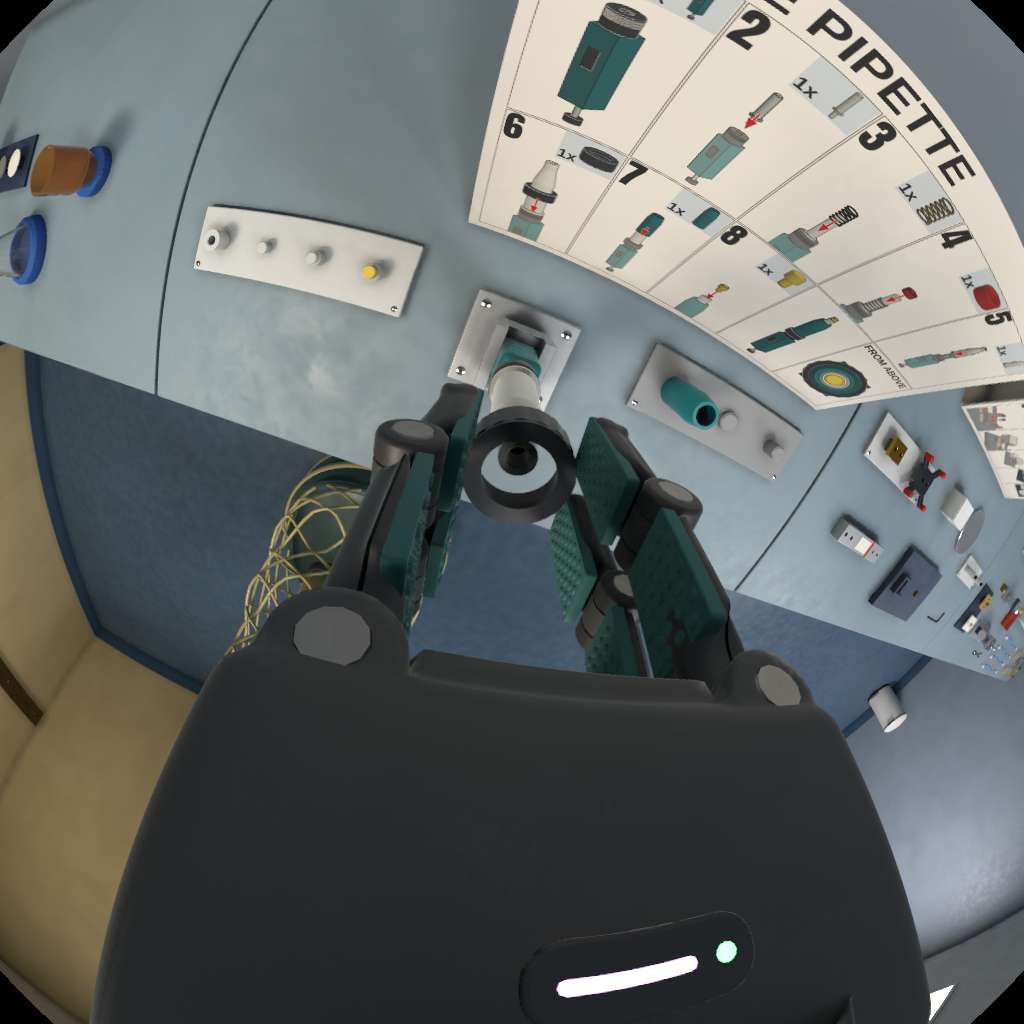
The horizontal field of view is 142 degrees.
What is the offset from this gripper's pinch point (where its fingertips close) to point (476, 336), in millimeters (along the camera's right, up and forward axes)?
(-35, 153, 223)

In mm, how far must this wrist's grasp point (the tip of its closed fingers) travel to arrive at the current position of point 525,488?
313

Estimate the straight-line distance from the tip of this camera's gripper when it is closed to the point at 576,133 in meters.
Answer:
0.227

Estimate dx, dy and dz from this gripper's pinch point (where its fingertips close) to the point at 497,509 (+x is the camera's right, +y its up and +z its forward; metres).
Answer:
(-0.008, -0.005, 0.017)

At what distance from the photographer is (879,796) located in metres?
1.957

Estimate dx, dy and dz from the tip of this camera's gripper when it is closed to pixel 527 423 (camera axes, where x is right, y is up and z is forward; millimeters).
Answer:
(2, 22, 0)

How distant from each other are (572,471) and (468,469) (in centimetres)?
3.5

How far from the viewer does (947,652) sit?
2.418ft

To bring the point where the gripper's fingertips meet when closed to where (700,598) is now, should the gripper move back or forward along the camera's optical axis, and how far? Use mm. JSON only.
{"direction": "back", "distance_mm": 67}

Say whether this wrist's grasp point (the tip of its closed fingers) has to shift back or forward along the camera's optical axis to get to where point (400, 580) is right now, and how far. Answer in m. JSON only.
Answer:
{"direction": "back", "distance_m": 0.076}

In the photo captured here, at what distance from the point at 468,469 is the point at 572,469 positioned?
0.035 metres

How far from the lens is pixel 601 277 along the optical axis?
327 mm

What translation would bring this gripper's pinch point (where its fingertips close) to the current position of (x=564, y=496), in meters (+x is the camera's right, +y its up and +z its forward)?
(0.016, 0.000, 0.014)

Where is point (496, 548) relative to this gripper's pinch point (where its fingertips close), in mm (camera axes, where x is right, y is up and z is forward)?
(-58, -136, 1343)

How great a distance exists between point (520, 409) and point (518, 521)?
1.56 inches

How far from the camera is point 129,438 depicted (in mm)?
1197

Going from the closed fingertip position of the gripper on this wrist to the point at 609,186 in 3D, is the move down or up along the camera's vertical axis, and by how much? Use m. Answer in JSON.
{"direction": "up", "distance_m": 0.211}

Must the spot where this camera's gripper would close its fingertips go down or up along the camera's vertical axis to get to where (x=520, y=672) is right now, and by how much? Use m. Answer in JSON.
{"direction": "down", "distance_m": 0.024}

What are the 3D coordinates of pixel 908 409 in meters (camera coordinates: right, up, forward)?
(0.547, 0.141, 0.372)

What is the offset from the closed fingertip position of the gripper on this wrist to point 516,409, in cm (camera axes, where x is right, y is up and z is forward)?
(-0.1, 2.9, 0.9)
